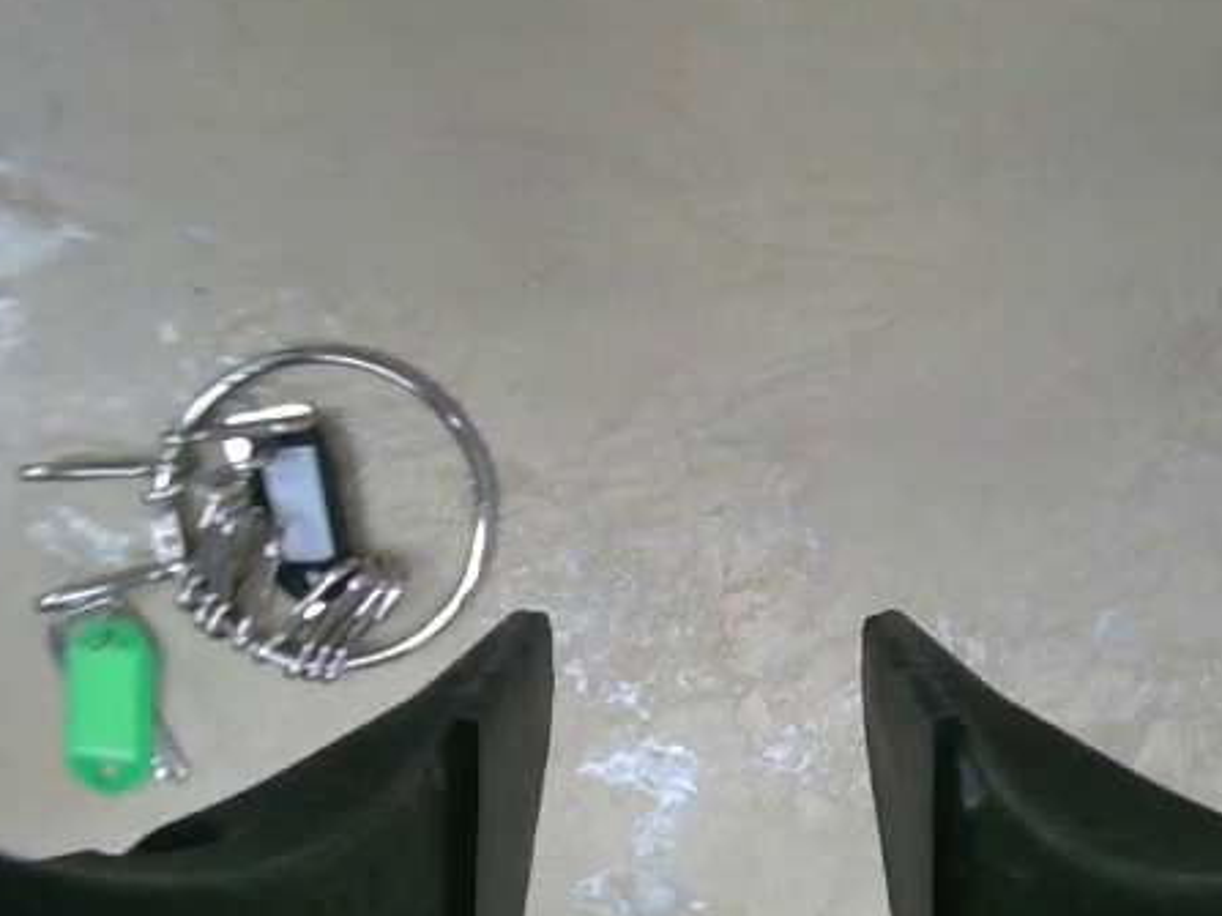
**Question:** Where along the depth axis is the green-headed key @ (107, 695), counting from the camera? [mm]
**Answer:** 277 millimeters

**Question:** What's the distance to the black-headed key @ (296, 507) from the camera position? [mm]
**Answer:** 274 millimeters

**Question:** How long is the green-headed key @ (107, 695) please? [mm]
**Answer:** 50 millimeters

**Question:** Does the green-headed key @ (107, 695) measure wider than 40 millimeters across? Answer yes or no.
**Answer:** no

